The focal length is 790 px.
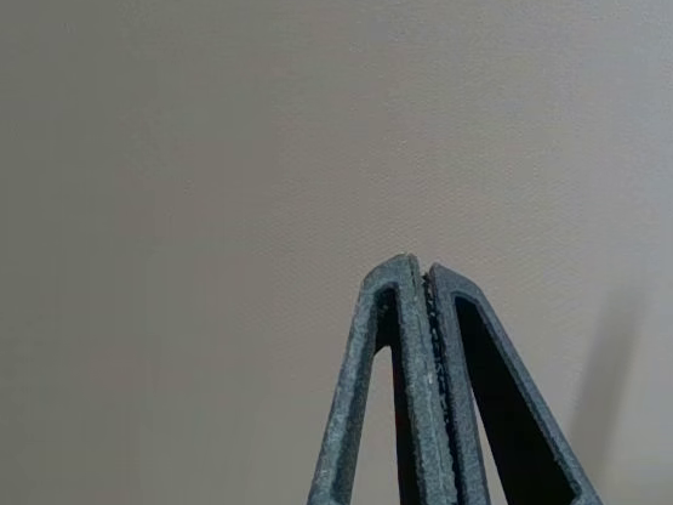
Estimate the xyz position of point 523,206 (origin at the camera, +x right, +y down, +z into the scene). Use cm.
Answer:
(10.0, -2.4, 42.4)

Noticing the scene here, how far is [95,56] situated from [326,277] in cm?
16.3

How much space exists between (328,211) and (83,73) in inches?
5.42

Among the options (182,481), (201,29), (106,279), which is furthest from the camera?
(182,481)

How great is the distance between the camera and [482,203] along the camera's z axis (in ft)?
1.387

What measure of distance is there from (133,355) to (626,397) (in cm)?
30.4

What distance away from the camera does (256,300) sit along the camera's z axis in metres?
0.446

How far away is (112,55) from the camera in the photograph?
381mm

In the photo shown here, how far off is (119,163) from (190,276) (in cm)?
7.3

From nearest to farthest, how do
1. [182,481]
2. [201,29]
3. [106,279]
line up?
[201,29] → [106,279] → [182,481]

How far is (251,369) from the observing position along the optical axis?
18.47 inches

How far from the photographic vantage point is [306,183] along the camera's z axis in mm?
414

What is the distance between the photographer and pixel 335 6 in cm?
37.4

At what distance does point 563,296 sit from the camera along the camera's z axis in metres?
0.452

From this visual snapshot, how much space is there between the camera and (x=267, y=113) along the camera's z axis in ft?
1.300

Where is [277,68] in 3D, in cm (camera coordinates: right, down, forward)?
(-2.8, -8.7, 38.6)

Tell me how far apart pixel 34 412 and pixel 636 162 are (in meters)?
0.377

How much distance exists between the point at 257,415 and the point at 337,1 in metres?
0.249

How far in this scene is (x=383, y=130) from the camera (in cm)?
40.2

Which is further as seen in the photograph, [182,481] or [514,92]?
[182,481]

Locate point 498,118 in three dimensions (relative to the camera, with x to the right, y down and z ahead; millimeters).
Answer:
(82, -67, 402)

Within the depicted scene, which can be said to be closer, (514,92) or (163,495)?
(514,92)
